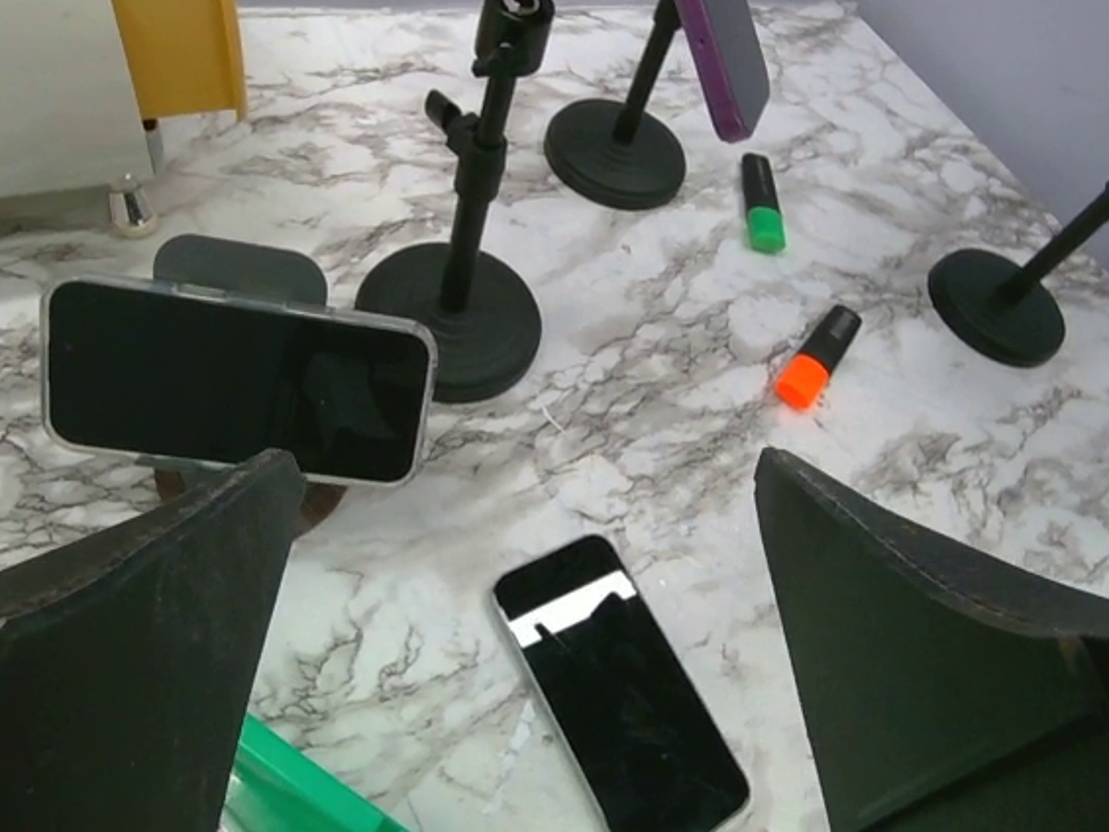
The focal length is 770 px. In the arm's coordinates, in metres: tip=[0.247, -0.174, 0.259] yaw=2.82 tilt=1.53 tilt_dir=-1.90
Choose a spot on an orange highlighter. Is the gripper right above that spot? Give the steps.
Orange highlighter: pixel (823, 350)
Where the gripper would land: (409, 742)
Error right in the image: about 0.245 m
Error up in the image: about 0.252 m
Image right, in the arm's axes = (cos(yaw), sin(yaw)) = (cos(2.82), sin(2.82)) = (-0.949, 0.316)
Image up, in the arm's axes = (-sin(yaw), cos(yaw)) = (-0.316, -0.949)
Move = error right * image right + error up * image up = 0.245 * (-0.949, 0.316) + 0.252 * (-0.316, -0.949) = (-0.312, -0.162) m
Target = tip + move = (0.247, -0.174) + (-0.312, -0.162) = (-0.065, -0.336) m
Distance to move = sqrt((-0.312)^2 + (-0.162)^2) = 0.352 m
Lined up (within 0.02 m)? 0.352 >= 0.02, so no
